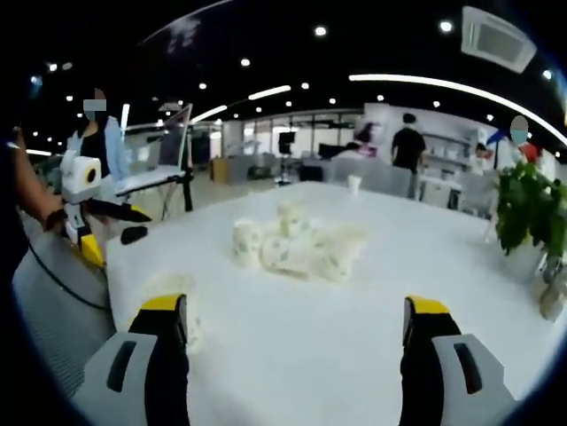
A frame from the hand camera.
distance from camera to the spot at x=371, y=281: 30.6cm
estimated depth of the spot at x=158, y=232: 45.9cm
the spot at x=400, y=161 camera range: 210.0cm
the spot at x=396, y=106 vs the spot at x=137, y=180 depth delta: 323.1cm
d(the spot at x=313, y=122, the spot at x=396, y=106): 255.7cm
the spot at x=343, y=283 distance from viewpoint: 30.6cm
